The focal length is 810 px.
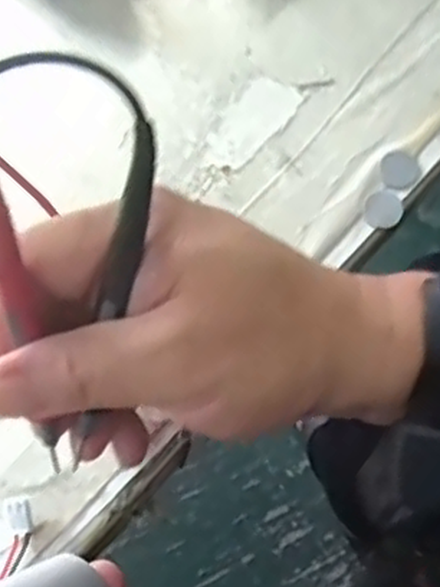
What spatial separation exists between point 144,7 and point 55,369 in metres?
0.234

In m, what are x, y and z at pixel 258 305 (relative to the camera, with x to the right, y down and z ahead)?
(0.012, 0.004, 0.248)

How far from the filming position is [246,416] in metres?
0.249

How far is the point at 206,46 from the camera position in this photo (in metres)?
0.409

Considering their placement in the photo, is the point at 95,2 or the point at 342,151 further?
the point at 95,2

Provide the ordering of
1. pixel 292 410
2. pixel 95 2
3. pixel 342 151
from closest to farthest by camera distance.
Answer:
pixel 292 410 → pixel 342 151 → pixel 95 2

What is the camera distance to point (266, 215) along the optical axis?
1.203 feet

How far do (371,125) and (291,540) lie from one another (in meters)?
0.759

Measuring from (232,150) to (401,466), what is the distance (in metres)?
0.186

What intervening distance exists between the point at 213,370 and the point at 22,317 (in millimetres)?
61

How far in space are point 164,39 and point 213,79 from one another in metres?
0.033

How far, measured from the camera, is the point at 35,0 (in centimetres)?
42.5

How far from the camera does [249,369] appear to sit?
24.6cm

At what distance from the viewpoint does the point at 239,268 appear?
0.250m

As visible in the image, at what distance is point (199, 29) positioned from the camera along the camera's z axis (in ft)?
1.360

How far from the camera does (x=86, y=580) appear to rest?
0.274 metres

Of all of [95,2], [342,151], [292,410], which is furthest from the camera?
[95,2]

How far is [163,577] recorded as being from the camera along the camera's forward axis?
3.340ft

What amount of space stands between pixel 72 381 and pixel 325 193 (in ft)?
0.552

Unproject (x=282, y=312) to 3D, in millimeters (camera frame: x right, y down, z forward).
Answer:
(19, 6, 252)

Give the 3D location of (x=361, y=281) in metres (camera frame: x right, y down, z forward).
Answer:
(0.049, -0.004, 0.279)

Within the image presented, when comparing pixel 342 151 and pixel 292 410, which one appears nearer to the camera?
pixel 292 410
